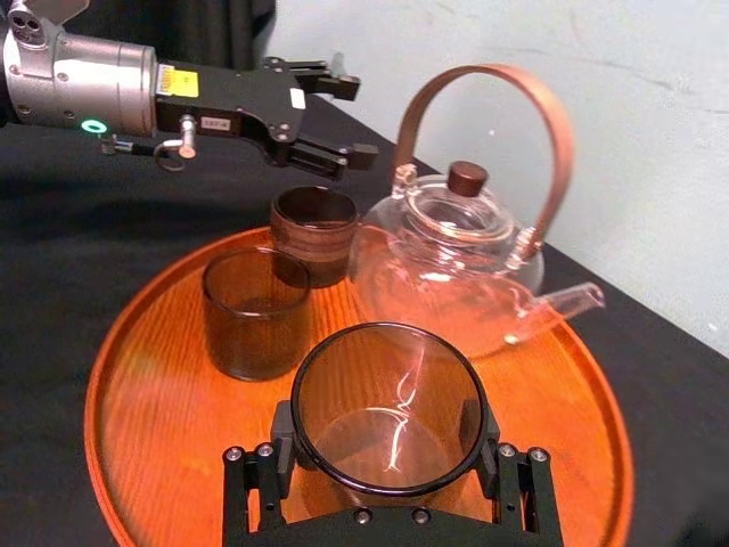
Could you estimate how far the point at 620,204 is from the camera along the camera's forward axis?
44.3 centimetres

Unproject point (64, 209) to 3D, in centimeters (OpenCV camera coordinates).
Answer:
(-28.3, -6.7, 41.5)

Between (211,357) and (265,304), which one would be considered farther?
(265,304)

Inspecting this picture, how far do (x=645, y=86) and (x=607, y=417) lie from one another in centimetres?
29.6

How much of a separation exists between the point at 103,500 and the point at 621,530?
0.259 m

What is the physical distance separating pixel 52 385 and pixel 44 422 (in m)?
0.026

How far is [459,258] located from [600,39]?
0.288 metres

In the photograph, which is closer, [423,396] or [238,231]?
[423,396]

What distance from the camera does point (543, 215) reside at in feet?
0.894

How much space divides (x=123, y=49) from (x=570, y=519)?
384 mm

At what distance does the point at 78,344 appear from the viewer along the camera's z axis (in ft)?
0.966

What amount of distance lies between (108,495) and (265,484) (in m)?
0.119

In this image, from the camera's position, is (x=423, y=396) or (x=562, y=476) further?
(x=562, y=476)

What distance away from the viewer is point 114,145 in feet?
1.094

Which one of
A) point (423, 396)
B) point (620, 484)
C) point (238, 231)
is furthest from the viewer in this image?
point (238, 231)

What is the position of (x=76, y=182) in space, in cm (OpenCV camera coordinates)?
(-29.7, -10.0, 45.5)

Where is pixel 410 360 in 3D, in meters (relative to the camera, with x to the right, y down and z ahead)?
(0.019, 0.034, 0.192)

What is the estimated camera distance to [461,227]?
302mm

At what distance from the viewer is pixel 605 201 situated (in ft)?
1.487

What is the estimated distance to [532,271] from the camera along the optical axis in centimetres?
30.6

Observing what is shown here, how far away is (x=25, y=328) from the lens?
29.9 centimetres

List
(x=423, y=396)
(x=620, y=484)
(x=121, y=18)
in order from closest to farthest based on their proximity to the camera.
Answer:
(x=423, y=396) < (x=620, y=484) < (x=121, y=18)

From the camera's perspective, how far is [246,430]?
25.8cm
